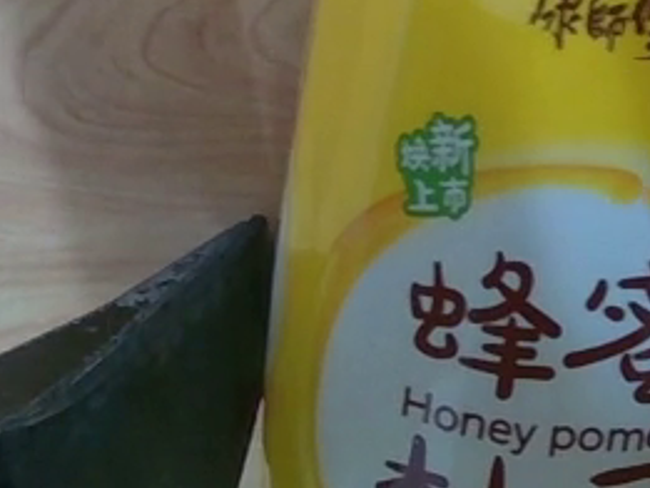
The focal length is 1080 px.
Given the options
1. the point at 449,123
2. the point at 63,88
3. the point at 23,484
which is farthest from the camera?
the point at 63,88

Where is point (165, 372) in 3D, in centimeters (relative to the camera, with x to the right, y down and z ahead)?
(-1.5, 1.2, 11.1)

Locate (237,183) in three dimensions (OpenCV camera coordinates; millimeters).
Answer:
(-11, -8, 151)

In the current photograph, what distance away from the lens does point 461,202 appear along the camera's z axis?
0.352 feet

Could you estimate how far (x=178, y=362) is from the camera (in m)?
0.12

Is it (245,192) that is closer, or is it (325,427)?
(325,427)

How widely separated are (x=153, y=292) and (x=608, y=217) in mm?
48

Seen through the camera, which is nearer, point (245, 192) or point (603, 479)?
point (603, 479)

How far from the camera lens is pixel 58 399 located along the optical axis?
92 millimetres

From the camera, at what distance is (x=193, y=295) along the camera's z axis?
120 mm

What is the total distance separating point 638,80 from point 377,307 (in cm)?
3.6

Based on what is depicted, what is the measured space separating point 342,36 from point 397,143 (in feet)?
0.04

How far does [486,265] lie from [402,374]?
15 millimetres

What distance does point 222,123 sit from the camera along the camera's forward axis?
0.478 ft

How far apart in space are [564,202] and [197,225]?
0.213ft

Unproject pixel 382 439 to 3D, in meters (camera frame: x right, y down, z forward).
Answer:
(0.007, 0.020, 0.118)

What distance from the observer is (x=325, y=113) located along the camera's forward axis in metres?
0.11

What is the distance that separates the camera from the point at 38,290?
161 mm

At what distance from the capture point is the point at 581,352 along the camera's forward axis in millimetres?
109

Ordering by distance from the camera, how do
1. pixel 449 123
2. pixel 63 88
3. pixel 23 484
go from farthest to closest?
1. pixel 63 88
2. pixel 449 123
3. pixel 23 484

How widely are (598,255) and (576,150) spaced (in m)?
0.01

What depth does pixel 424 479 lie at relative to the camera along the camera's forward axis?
0.384 ft
